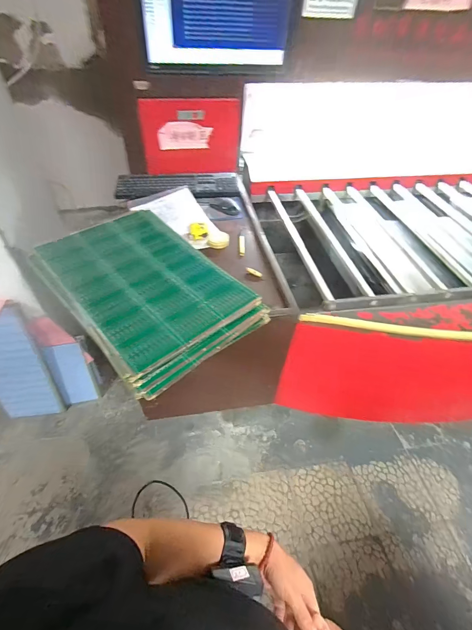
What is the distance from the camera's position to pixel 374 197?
122.5cm

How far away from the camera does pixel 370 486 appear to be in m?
1.36

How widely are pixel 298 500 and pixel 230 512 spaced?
0.29m

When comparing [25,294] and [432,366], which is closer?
[25,294]

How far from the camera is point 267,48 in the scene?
1.01 meters

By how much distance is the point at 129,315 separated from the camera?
24.98 inches

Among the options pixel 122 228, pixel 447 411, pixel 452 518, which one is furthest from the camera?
pixel 447 411

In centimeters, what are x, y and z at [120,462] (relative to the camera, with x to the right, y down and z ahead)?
(-52.7, 67.1, 134.8)

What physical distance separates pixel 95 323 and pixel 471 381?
5.640 ft

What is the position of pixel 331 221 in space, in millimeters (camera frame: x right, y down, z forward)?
(376, -368, 1251)

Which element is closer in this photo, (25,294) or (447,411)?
(25,294)

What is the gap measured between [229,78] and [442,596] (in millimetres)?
1977

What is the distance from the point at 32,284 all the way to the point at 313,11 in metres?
1.28

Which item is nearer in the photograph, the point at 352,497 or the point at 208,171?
the point at 208,171

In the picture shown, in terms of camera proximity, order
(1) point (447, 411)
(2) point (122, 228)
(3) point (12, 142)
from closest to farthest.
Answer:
(2) point (122, 228) < (3) point (12, 142) < (1) point (447, 411)

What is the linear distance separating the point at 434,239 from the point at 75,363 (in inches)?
58.90

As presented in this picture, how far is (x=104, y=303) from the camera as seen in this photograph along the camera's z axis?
2.126ft

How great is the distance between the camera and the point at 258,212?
1522mm

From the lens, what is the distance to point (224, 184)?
1.13 metres

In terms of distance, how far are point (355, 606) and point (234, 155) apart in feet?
5.62

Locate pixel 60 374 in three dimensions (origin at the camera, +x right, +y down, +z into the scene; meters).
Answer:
(-0.788, 0.267, 1.332)

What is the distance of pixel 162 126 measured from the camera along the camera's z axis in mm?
1070

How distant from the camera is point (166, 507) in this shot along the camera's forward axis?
50.08 inches
